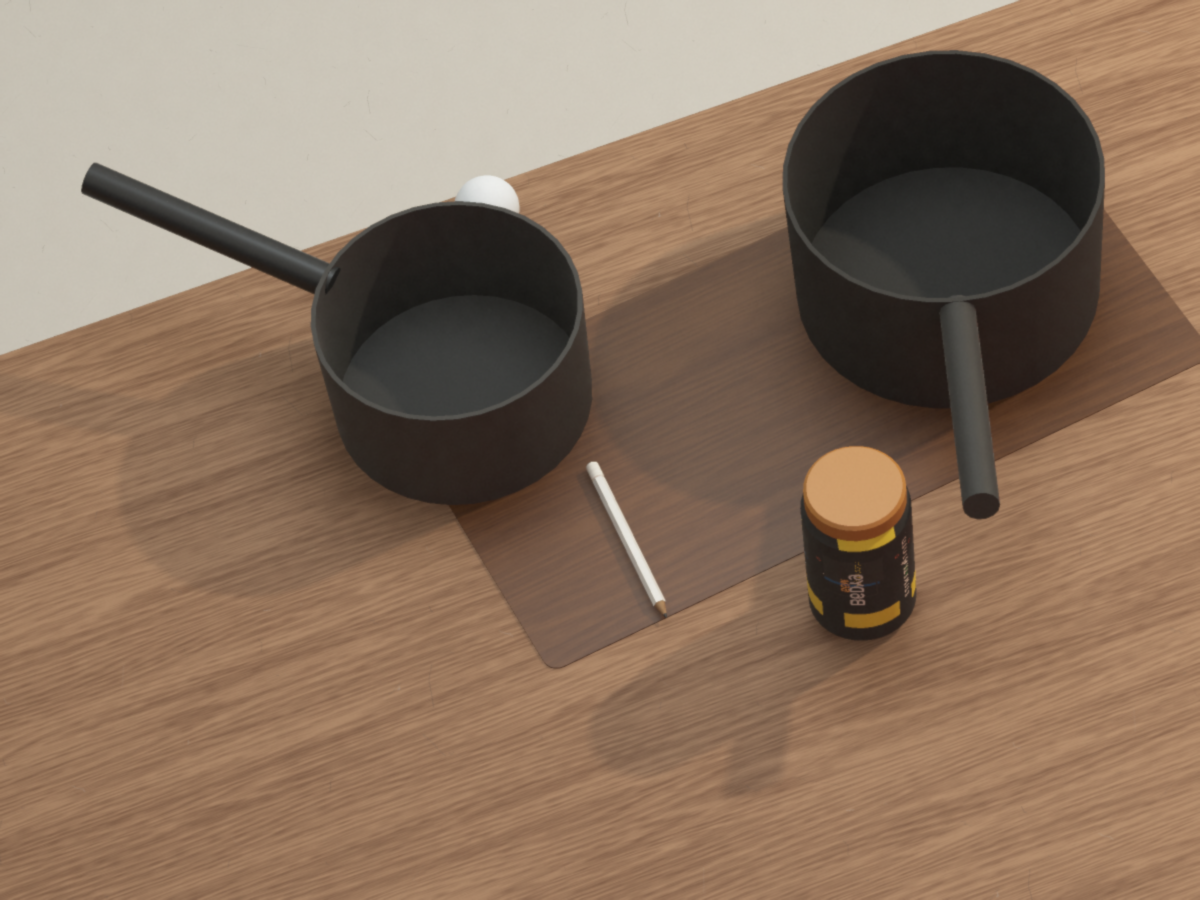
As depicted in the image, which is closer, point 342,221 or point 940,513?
point 940,513

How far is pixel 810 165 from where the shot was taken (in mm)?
2830

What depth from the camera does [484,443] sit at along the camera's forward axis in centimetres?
273.8

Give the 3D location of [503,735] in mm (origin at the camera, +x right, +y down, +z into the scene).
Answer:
(-58, 172, 2691)

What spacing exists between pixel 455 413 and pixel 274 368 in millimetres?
128

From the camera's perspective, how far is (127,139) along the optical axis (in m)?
3.941

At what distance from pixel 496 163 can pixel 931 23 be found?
0.407 metres

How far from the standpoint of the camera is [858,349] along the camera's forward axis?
277.9 cm

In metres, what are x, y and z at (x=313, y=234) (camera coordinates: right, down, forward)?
(-0.248, -0.187, 3.860)

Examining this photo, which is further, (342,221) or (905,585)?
(342,221)

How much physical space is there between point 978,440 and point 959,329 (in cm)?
9.7

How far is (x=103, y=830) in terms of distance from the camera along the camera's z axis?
2.677 metres

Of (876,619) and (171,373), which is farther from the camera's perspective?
(171,373)

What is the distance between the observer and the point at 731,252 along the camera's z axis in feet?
9.469

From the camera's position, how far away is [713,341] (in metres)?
2.846

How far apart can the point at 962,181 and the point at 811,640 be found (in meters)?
0.362

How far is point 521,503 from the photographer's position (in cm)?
278.7
